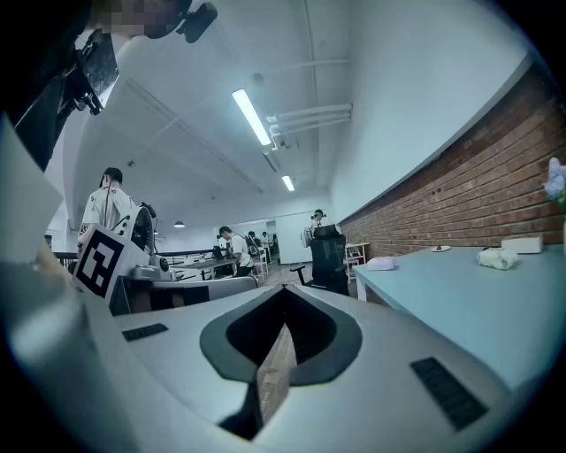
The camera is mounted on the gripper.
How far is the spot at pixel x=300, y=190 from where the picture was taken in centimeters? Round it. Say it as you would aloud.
Five hundred fifty-eight centimetres.
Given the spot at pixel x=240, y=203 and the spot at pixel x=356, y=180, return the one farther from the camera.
The spot at pixel x=240, y=203.
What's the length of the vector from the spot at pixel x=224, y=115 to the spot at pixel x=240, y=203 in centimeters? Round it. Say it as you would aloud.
Three hundred ninety-six centimetres.
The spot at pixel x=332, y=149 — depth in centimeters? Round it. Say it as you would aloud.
Three hundred seven centimetres.
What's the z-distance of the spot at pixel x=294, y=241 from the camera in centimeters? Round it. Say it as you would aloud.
Five hundred thirty-five centimetres.
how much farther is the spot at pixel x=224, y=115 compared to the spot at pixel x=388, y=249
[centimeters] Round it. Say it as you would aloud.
Thirty-two centimetres.
